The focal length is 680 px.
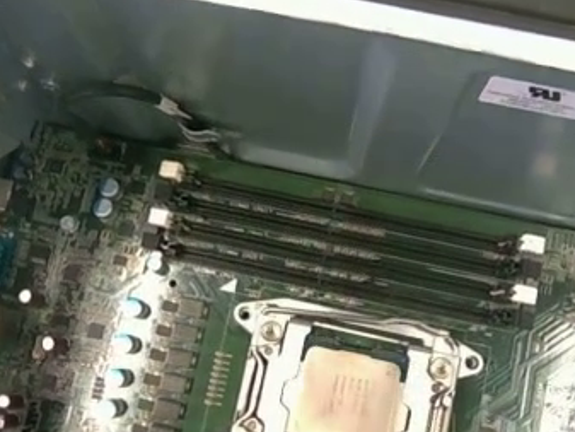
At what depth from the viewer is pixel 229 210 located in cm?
28.6

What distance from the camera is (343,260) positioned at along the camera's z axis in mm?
279

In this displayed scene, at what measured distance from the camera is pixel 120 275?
283mm

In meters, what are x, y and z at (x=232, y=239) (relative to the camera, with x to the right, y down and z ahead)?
(-0.023, 0.010, 0.283)

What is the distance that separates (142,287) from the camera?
0.923 ft

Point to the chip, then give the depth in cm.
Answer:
(348, 393), 26.3 cm

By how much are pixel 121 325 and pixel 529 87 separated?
0.18 meters

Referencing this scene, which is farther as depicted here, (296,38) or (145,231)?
(145,231)

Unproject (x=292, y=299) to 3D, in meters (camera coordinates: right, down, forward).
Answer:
(0.002, 0.035, 0.279)

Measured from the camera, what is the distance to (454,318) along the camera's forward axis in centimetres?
27.6

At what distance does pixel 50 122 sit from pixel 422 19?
0.657 ft

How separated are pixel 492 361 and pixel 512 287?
0.03 meters

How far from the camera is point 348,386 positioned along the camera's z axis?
0.26 m

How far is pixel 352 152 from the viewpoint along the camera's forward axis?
0.25 m

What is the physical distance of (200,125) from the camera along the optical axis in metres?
0.27

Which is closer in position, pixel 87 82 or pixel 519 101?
pixel 519 101

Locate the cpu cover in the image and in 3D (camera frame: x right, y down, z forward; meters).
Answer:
[260, 408], at (-0.011, 0.076, 0.265)

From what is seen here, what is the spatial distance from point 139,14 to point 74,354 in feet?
0.50

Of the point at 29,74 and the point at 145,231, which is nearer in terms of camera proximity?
the point at 29,74
